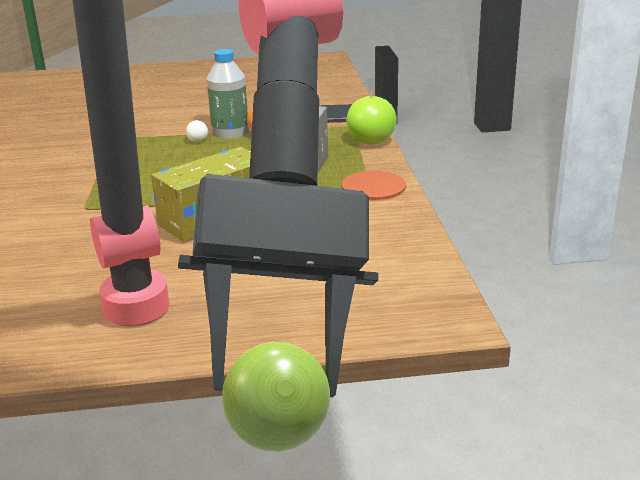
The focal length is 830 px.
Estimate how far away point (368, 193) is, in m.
1.14
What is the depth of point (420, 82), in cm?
410.1
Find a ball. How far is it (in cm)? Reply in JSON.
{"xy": [196, 131], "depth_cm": 131.1}
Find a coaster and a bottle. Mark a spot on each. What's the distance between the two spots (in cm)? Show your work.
Coaster: pixel (375, 184), depth ≈ 116.2 cm
Bottle: pixel (227, 97), depth ≈ 131.4 cm
Difference across the image ≈ 26.8 cm
Depth difference = 131.4 − 116.2 = 15.2 cm
Distance = √(difference across the image² + depth difference²) = √(26.8² + 15.2²) = 30.8 cm
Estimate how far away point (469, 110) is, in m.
3.73
